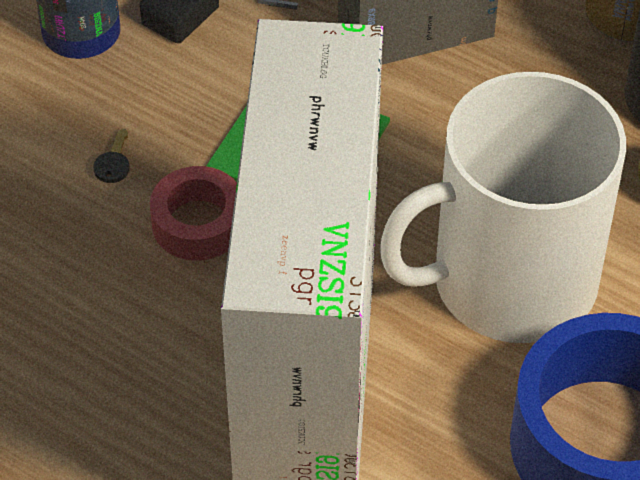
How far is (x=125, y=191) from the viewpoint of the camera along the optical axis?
1.082 m

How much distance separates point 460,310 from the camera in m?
1.022

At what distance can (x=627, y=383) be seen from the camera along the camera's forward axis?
1.002 metres

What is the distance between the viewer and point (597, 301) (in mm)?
1037

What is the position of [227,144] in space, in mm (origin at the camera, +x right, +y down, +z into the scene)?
(-52, -54, 1098)

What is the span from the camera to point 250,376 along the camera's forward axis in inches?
32.83

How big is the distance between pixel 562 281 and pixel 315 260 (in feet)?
0.701

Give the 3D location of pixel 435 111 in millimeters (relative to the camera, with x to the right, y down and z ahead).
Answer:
(67, -74, 1117)

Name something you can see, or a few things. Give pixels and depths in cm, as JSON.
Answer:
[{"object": "box", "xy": [303, 252], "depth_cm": 81.1}, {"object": "mug", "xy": [504, 241], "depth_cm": 95.5}]

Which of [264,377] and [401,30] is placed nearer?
[264,377]

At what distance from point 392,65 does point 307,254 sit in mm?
349

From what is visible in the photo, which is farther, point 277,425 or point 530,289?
point 530,289

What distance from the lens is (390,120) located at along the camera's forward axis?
1.113 metres

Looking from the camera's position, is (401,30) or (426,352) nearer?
(426,352)

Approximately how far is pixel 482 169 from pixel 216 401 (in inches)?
7.39

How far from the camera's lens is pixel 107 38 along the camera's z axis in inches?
44.84

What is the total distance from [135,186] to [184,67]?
9.2cm

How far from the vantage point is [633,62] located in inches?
42.82
